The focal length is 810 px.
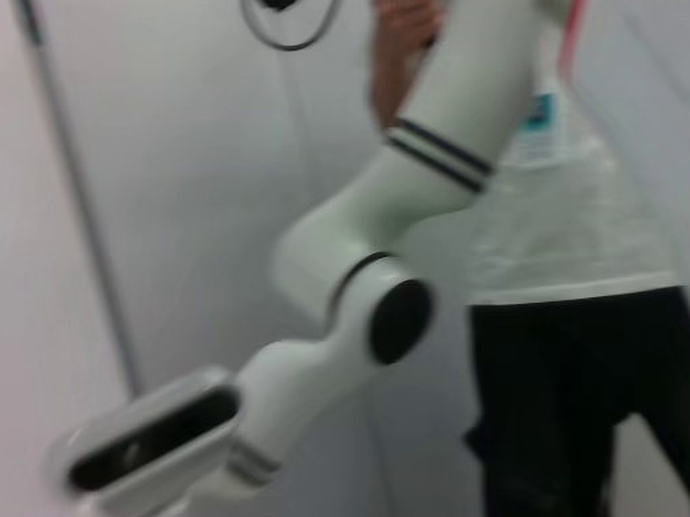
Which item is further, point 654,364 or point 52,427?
point 654,364

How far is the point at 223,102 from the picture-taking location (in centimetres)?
145.8

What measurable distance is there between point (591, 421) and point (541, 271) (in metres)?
0.221

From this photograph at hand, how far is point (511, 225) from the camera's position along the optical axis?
108.4 centimetres

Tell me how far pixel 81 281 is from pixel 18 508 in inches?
8.48

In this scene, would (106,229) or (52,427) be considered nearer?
(52,427)

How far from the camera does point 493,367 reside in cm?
114.5

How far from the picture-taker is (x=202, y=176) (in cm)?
144.0

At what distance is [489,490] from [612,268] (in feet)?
1.227

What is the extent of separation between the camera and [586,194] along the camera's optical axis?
1018 mm

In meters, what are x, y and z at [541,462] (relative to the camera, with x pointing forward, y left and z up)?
(1.099, -0.263, -0.273)

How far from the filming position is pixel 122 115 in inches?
54.58

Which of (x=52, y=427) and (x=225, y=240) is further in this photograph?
(x=225, y=240)

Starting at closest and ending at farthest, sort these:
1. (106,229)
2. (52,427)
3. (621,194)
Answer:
(52,427) → (621,194) → (106,229)

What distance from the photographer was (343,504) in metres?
1.538

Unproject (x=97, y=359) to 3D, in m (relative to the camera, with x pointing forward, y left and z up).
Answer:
(0.802, 0.240, -0.098)

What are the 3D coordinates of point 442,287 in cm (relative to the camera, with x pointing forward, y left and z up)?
(161.6, -19.4, -5.7)

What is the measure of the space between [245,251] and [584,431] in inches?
26.15

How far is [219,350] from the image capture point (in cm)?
143.4

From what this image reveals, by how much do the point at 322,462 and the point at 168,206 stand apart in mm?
546

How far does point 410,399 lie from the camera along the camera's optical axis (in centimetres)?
159.4

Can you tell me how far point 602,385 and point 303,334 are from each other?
59.0cm

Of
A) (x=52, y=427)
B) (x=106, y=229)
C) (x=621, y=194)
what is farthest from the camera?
(x=106, y=229)
